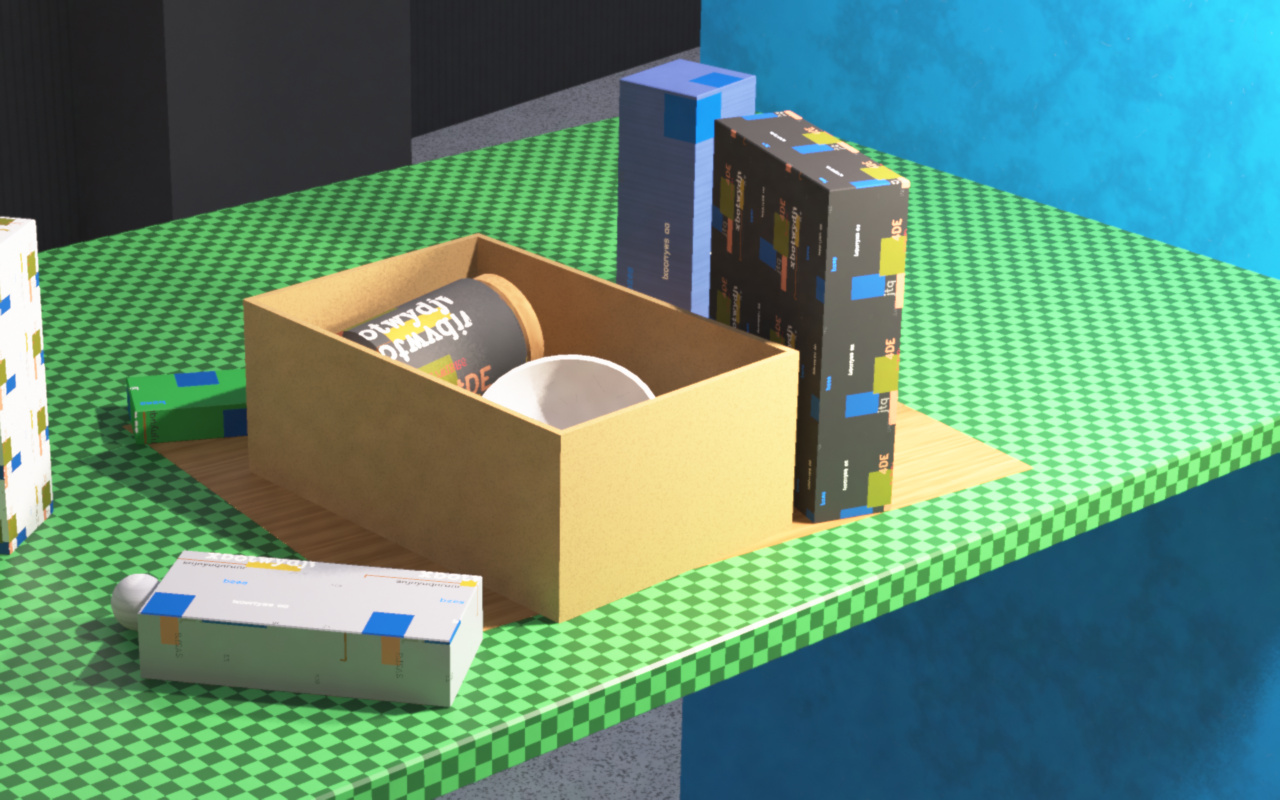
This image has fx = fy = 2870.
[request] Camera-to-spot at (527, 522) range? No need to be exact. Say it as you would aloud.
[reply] one hundred sixty-eight centimetres
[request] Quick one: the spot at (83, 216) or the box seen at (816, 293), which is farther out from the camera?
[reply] the spot at (83, 216)
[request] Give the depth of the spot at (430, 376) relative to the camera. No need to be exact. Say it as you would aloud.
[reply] one hundred seventy-two centimetres
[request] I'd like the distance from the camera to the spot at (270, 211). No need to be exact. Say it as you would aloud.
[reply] two hundred thirty-eight centimetres
